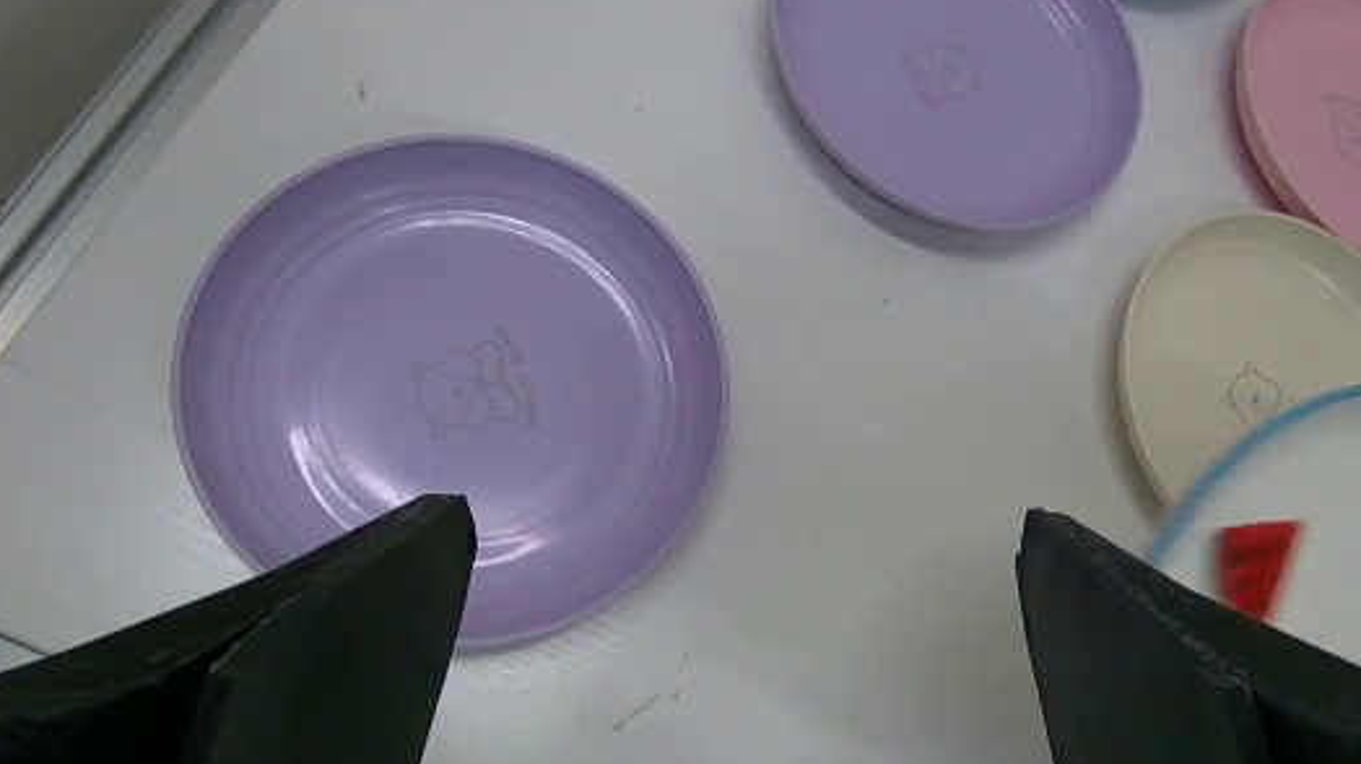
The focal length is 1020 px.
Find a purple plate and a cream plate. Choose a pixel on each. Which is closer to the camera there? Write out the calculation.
Purple plate: pixel (442, 313), depth ≈ 40.5 cm
Cream plate: pixel (1255, 313), depth ≈ 52.8 cm
Depths: 40.5 < 52.8
Closer: purple plate
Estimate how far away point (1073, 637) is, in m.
0.121
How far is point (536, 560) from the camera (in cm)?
39.1
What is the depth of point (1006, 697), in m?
0.434
